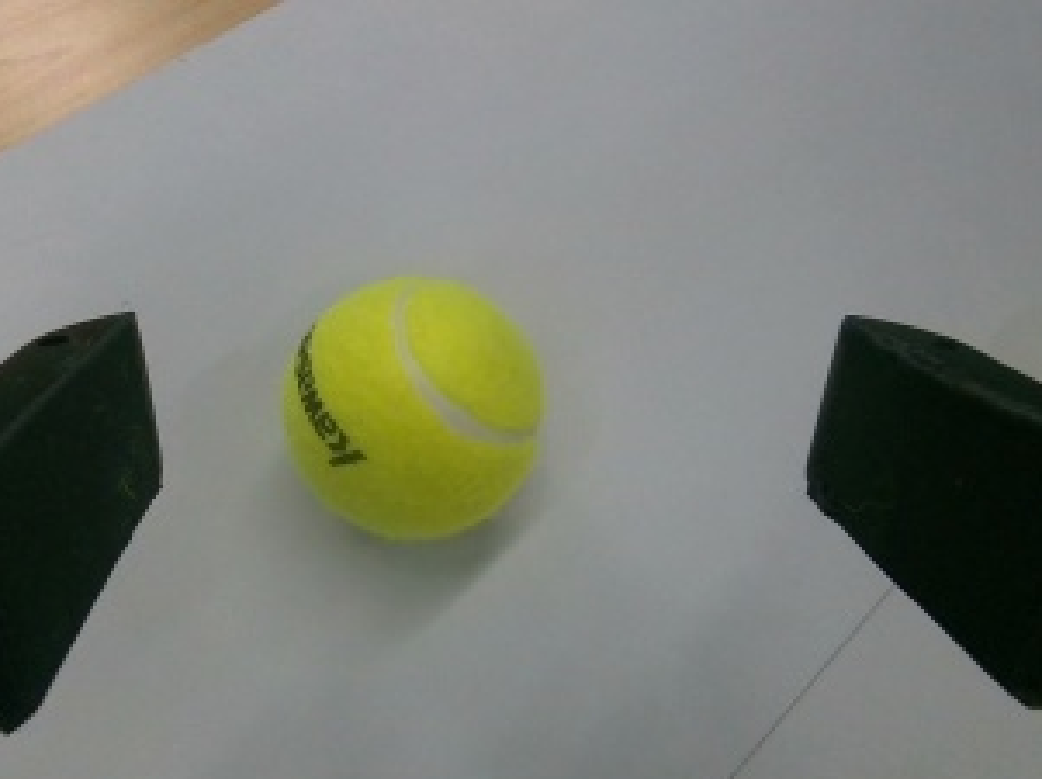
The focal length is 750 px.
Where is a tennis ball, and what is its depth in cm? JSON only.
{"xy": [413, 382], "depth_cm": 16.5}
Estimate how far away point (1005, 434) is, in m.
0.070
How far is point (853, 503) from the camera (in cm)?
9.0
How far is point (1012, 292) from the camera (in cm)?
26.4
